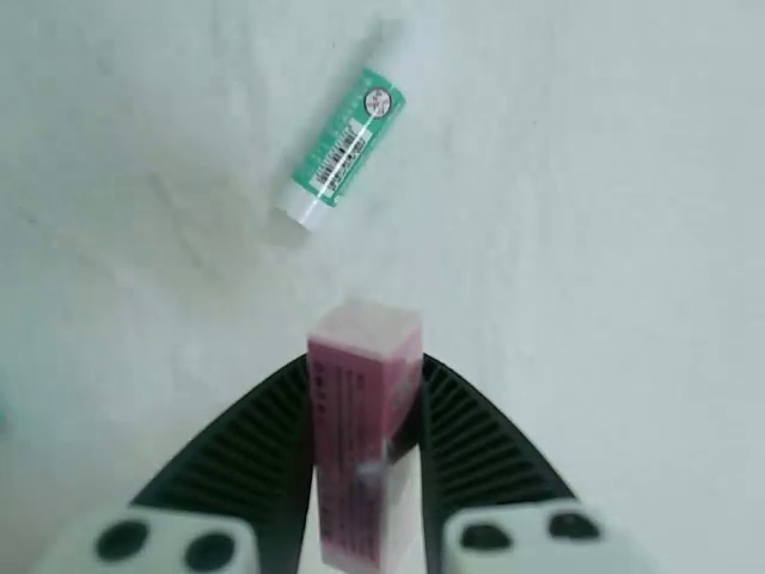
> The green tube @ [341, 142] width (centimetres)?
2.0 centimetres.
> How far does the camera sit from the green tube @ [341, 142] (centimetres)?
20.3 centimetres.
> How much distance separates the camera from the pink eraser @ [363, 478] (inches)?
4.5 inches.
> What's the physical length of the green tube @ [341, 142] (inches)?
3.1 inches.
